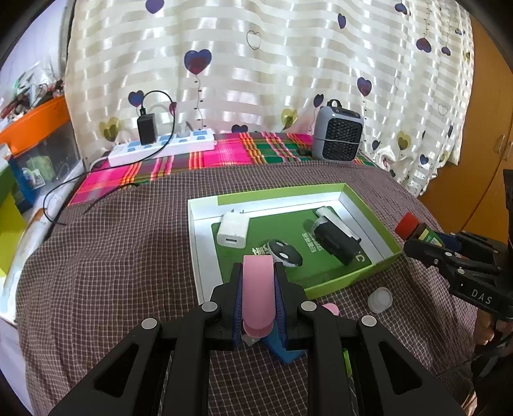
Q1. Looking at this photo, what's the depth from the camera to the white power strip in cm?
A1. 39.1 cm

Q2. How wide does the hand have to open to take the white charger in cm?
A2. 3.3 cm

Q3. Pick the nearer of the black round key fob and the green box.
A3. The green box

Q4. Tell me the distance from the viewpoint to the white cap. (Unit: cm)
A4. 17.0 cm

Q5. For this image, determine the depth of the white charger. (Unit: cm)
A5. 22.2 cm

